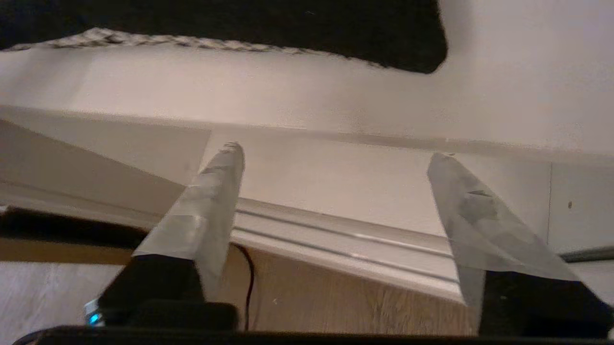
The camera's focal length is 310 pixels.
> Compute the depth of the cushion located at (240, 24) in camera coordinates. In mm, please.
183 mm.
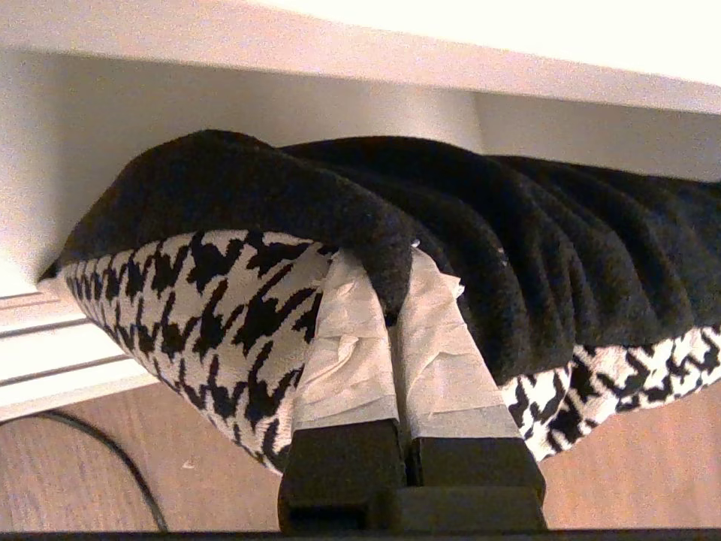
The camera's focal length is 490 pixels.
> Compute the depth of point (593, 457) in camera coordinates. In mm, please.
1061 mm.
